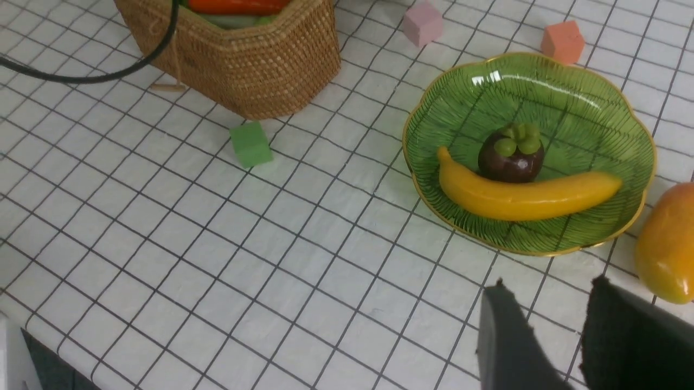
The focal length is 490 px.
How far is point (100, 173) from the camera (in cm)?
58.2
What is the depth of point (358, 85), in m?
0.61
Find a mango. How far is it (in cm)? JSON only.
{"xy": [663, 248], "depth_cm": 43.0}
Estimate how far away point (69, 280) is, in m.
0.52
